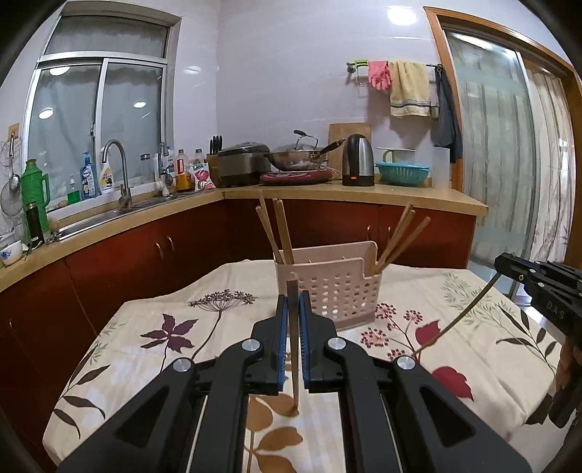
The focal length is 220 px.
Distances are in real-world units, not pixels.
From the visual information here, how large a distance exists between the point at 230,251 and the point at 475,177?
1.690m

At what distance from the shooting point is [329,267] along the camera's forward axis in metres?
0.339

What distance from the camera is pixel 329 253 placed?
0.401m

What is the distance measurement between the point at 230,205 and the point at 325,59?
1140mm

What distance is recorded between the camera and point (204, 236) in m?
0.977

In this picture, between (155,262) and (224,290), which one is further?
(155,262)

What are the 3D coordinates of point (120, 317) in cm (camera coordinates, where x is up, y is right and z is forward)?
(-18.0, -42.4, 40.9)

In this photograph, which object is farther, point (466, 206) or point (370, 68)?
point (370, 68)

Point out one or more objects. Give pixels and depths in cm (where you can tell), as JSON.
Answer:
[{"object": "pink perforated utensil basket", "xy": [338, 291], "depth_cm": 36.1}, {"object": "single chopstick", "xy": [295, 382]}, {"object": "floral tablecloth", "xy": [153, 349], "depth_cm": 33.0}, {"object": "red-fronted kitchen counter", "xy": [327, 193], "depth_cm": 81.4}, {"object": "slanted stick", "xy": [458, 320]}]

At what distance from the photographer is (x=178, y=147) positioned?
1.321m

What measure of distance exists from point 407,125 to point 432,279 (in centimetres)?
98.3

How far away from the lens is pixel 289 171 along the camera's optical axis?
107.6cm

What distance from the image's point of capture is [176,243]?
82.6 centimetres

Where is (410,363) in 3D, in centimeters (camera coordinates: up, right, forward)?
(-4.1, 4.1, 6.1)

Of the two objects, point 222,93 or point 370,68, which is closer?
point 370,68

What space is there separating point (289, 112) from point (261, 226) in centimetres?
87.2

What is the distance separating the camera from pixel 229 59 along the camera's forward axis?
133.1cm

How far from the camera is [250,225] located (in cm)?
104.3
